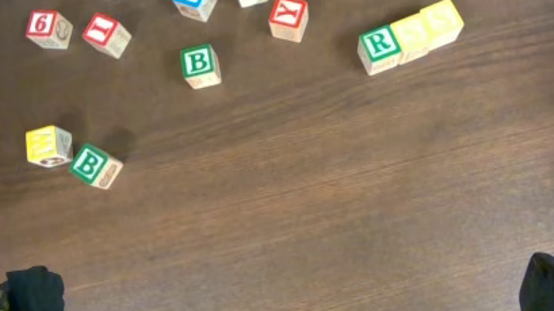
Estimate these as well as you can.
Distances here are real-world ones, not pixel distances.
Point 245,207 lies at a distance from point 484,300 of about 218 millimetres.
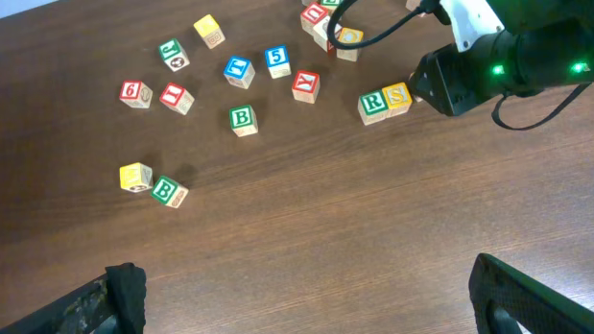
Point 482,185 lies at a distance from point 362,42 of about 234 millimetres.
